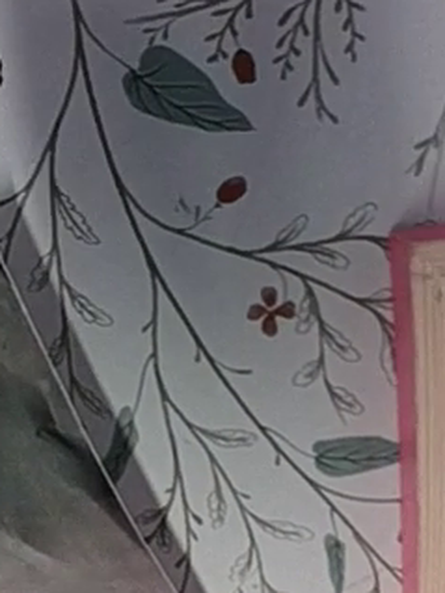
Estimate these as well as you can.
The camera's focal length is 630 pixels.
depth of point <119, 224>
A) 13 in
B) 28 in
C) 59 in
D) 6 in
D
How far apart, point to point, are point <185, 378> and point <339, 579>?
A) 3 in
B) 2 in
A
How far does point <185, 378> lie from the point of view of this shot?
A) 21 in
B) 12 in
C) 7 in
C
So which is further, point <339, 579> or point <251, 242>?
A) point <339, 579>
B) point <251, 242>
A
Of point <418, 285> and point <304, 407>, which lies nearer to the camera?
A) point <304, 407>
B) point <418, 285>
B
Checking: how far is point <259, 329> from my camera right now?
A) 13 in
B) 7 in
B
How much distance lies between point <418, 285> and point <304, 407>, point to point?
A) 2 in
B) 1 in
A
